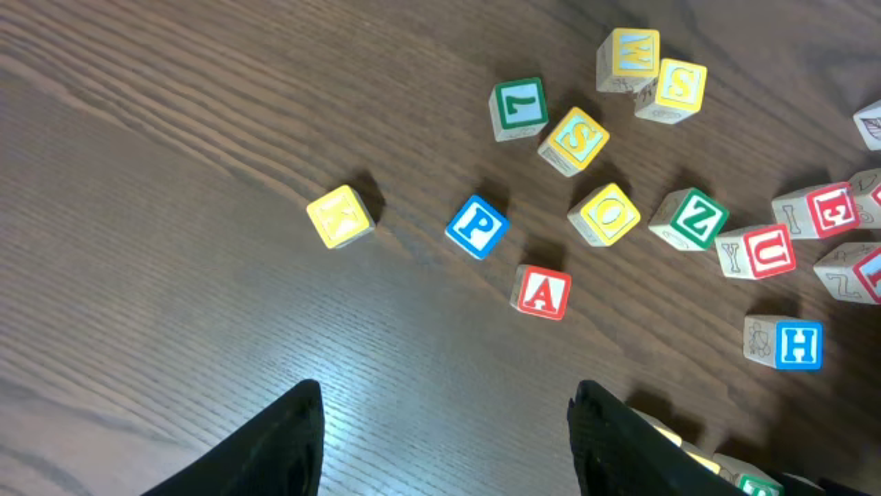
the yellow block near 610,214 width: 3.0 cm
